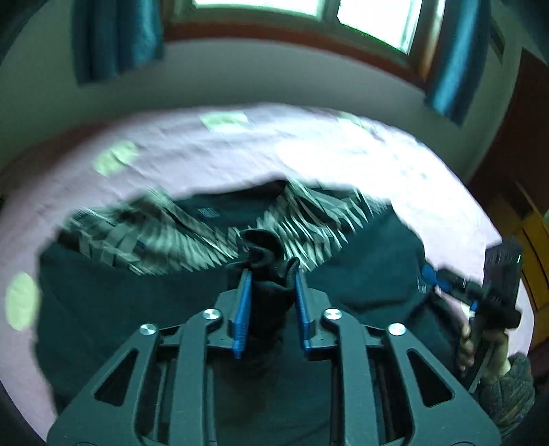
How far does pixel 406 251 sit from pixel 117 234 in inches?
14.40

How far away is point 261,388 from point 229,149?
1.195ft

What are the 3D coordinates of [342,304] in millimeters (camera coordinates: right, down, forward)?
(75, 85, 207)

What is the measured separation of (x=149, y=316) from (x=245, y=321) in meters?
0.14

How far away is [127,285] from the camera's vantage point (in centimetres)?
18.0

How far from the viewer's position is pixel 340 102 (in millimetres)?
683

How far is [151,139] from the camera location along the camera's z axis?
36.0 cm

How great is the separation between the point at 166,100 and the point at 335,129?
1.663 feet

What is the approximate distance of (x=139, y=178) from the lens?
29.2cm

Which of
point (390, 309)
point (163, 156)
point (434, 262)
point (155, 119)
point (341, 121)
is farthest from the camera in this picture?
point (341, 121)

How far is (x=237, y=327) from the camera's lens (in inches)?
2.98

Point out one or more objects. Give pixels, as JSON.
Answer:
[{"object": "wooden door", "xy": [523, 126]}, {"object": "window", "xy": [360, 17]}]

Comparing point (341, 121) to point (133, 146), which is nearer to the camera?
point (133, 146)

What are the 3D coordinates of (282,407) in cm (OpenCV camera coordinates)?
(0.9, 15.8, 13.4)

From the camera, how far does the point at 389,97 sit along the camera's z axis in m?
0.70

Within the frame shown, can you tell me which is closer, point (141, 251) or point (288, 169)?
point (141, 251)

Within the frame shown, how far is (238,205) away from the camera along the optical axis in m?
0.28

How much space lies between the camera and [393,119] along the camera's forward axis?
78.6 cm
